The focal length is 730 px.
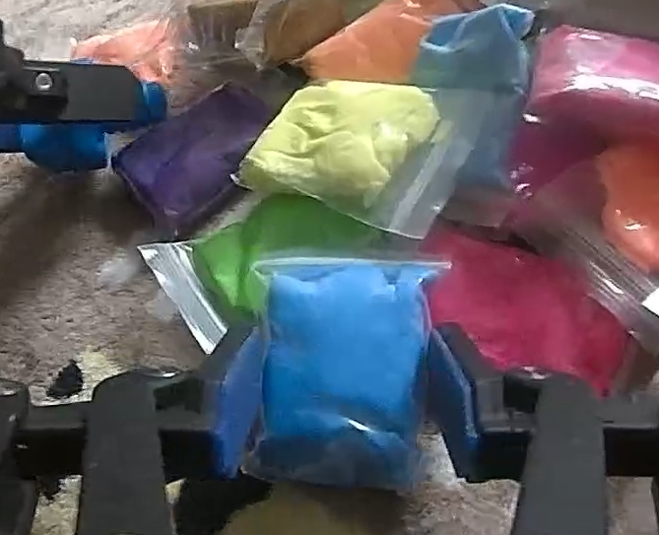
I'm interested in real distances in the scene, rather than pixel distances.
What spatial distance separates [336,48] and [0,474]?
0.592 ft

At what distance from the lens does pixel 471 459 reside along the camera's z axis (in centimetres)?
9.3

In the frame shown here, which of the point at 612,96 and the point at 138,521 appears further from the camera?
the point at 612,96

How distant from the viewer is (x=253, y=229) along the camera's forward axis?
203mm

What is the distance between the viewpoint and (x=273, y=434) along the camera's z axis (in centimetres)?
12.1

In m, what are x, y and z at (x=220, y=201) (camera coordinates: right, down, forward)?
(-0.034, -0.020, 0.227)

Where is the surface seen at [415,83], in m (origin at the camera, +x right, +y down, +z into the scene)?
(0.025, -0.053, 0.205)

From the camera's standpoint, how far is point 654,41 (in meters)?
0.191

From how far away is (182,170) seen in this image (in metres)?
0.220

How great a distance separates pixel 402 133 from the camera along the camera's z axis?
0.190 metres

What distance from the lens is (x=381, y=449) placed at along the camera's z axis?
0.118 m

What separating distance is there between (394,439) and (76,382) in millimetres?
115

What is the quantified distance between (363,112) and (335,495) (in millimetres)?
101

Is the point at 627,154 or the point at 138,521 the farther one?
the point at 627,154

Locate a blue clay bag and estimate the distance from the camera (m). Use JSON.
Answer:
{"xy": [344, 374], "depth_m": 0.121}

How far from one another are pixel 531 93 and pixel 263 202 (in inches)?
3.16

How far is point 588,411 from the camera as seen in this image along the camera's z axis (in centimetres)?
8.3
